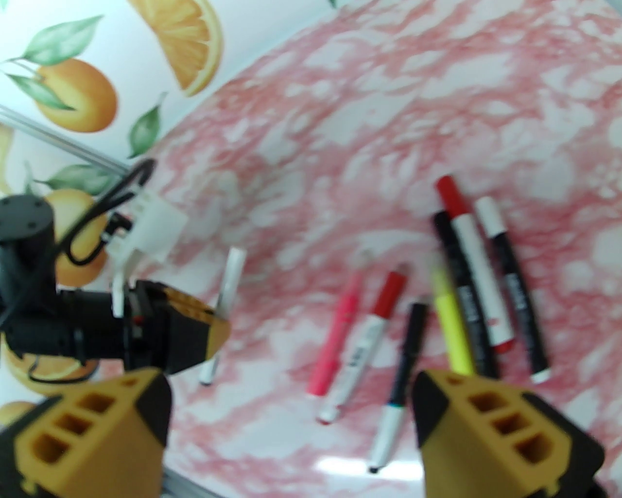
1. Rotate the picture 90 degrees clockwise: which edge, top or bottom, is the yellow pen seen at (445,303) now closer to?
bottom
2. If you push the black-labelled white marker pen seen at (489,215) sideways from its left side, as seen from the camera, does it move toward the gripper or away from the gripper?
away from the gripper
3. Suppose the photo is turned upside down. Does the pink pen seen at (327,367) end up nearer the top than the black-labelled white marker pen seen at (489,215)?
yes
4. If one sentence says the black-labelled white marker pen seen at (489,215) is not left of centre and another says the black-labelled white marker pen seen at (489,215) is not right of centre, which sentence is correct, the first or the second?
the first
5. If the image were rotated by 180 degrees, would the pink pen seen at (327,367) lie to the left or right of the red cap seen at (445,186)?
right
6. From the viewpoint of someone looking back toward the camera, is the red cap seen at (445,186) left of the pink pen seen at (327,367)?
yes
